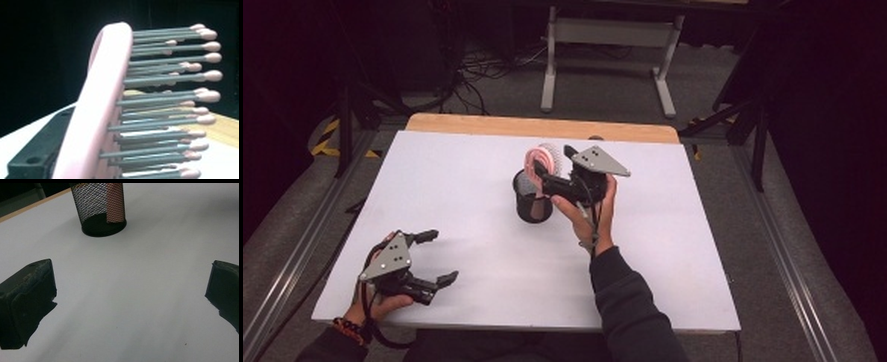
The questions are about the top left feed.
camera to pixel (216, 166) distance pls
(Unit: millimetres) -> ~368 mm
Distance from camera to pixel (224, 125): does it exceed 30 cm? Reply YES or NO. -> YES
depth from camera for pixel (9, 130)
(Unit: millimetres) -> ~1245 mm
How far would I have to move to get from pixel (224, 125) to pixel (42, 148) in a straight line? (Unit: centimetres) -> ~44.8 cm
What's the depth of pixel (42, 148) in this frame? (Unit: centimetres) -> ~7.5 cm
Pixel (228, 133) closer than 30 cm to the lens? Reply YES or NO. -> NO
